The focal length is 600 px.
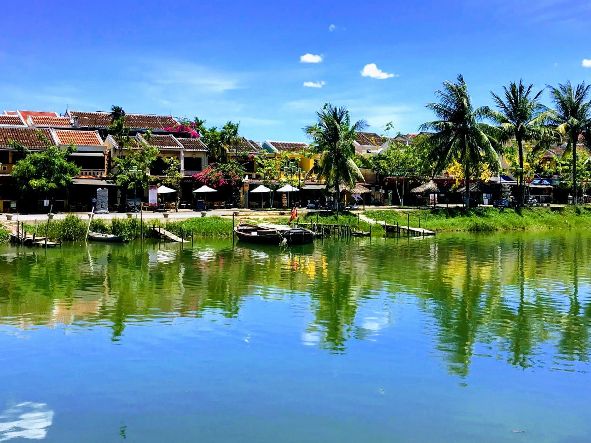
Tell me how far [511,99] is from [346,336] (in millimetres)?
45539

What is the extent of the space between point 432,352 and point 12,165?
44892 millimetres

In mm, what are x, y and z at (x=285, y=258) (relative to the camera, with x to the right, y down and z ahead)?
(-580, 2167, 35266)

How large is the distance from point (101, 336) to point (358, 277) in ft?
44.2

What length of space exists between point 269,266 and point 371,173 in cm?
3563

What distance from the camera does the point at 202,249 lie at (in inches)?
1541

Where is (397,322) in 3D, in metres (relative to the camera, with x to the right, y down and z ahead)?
(3.12, 3.06, 18.42)

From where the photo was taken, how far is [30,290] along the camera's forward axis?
24.5 metres

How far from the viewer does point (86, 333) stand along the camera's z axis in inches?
680

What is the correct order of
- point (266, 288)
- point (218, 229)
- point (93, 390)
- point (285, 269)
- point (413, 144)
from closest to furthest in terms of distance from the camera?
point (93, 390) < point (266, 288) < point (285, 269) < point (218, 229) < point (413, 144)

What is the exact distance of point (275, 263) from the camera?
108ft

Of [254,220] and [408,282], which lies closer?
[408,282]

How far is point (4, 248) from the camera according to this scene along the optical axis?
38.7 metres

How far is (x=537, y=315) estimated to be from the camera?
19.0m

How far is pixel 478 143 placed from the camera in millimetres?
52666

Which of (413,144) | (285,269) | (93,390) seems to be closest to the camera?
(93,390)

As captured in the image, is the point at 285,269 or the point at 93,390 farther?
the point at 285,269

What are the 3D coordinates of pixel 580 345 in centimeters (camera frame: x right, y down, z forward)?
(729, 317, 1550)

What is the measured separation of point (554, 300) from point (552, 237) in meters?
28.2

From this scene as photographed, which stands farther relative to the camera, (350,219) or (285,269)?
(350,219)

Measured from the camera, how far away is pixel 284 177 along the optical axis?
190 feet

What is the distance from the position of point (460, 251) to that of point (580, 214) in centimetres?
2639

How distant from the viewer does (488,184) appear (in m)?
62.2
